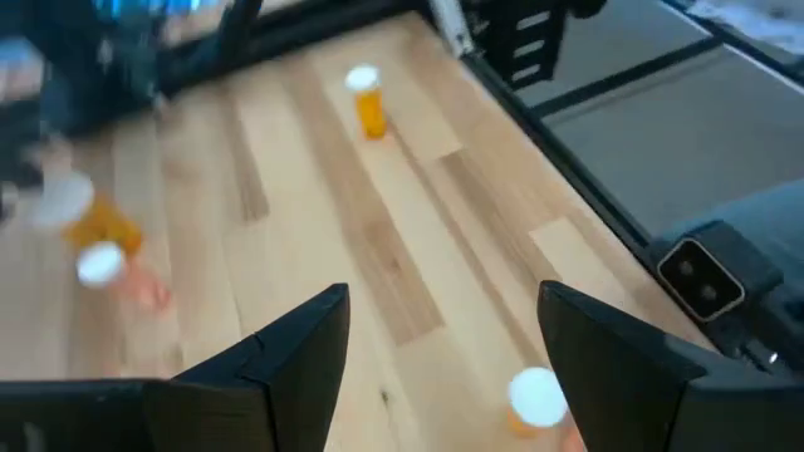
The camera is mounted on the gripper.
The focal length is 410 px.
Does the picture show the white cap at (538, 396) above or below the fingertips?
The white cap at (538, 396) appears below the fingertips in the picture.
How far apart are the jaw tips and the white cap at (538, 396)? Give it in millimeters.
Looks like 112 millimeters.
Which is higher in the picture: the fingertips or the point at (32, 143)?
The point at (32, 143) is higher in the picture.
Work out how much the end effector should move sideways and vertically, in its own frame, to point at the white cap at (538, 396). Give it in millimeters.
It's 52 millimeters to the right and 83 millimeters down in the gripper's frame.
